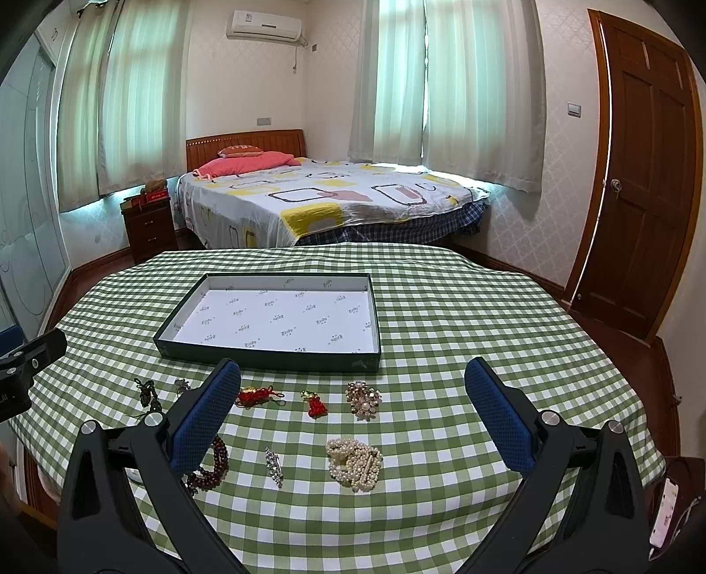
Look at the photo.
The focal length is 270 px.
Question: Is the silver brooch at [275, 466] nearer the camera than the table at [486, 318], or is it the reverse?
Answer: the silver brooch

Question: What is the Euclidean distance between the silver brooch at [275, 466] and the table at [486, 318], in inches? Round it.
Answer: 16 in

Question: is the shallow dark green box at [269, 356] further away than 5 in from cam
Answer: yes

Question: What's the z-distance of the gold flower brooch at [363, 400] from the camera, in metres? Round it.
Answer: 0.29 m

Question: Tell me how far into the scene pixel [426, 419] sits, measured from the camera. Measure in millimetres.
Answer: 276 mm

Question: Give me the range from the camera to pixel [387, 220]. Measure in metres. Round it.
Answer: 1.05 m

